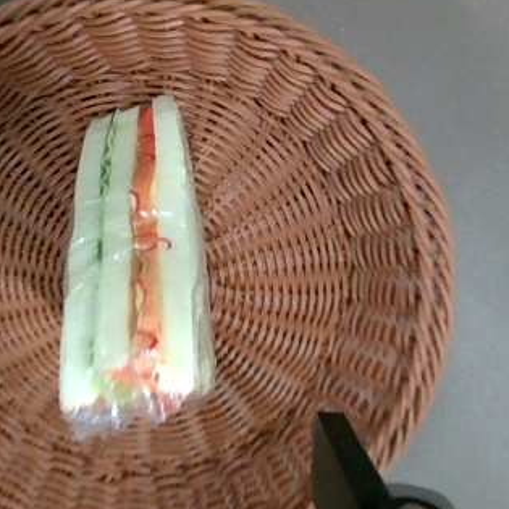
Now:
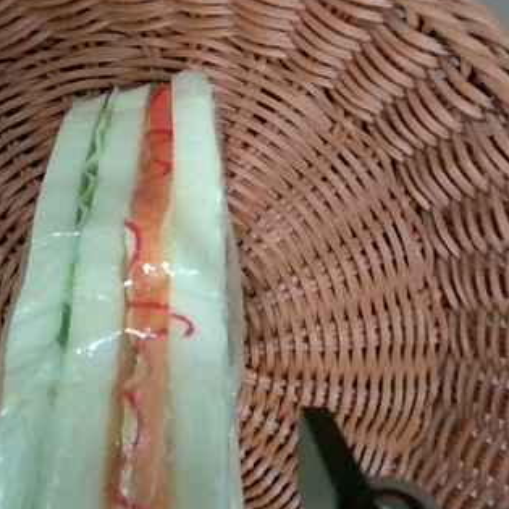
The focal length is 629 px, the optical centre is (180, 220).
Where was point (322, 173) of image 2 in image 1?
[256, 153]
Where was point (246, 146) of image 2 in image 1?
[204, 140]
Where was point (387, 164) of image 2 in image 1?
[299, 144]
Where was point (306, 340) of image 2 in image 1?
[254, 263]
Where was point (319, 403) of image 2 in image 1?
[267, 305]
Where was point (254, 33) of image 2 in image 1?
[203, 67]
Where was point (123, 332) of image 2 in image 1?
[132, 247]
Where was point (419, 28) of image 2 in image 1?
[297, 61]
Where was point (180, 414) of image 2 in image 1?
[165, 287]
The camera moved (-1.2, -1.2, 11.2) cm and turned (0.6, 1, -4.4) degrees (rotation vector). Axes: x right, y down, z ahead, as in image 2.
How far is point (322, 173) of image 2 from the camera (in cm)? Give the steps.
Same point in image 1: (256, 153)
Lens distortion: small
Without the rotation = (256, 153) rotated by (-0.6, -1, 4.4) degrees = (249, 165)
Disparity in x = 249 − 322 = -73 px
Pixels from centre = 249 − 180 = 69 px
Depth = (focal length × move right − pixels from centre × move ahead) / disparity = (629 × (-1.2) − 69 × 11.2) / (-73) = (-754.8 − 772.8) / (-73) = -1527.6 / (-73) = 20.9 cm
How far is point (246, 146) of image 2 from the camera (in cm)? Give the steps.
Same point in image 1: (204, 140)
Lens distortion: small
Without the rotation = (204, 140) rotated by (-0.6, -1, 4.4) degrees = (199, 148)
Disparity in x = 199 − 246 = -47 px
Pixels from centre = 199 − 180 = 19 px
Depth = (focal length × move right − pixels from centre × move ahead) / disparity = (629 × (-1.2) − 19 × 11.2) / (-47) = (-754.8 − 212.8) / (-47) = -967.6 / (-47) = 20.6 cm
